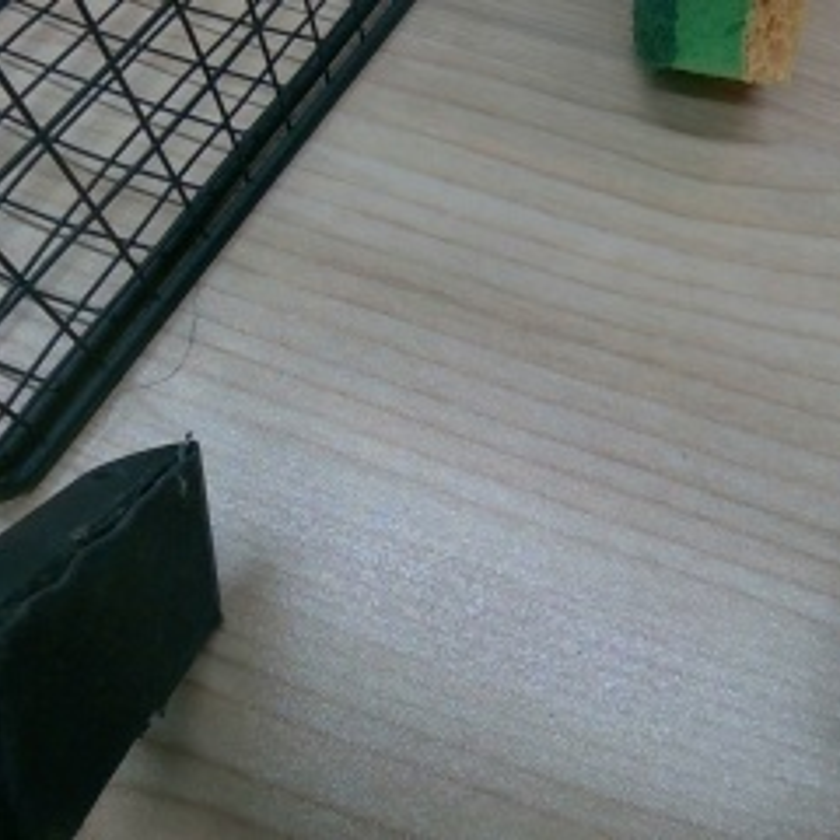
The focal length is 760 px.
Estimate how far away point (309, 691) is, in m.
0.09
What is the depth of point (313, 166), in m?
0.13
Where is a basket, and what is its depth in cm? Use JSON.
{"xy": [1, 127], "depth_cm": 13.3}
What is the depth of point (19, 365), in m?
0.11
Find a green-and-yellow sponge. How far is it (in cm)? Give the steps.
Pixel: (729, 40)
Edge pixels: (638, 42), (792, 42)
Size in pixels = 792 - 638 = 154 px
Physical size ≈ 2.4 cm
Distance from the camera = focal length × physical size / size in pixels = 760 × 2.4 / 154 = 11.8 cm
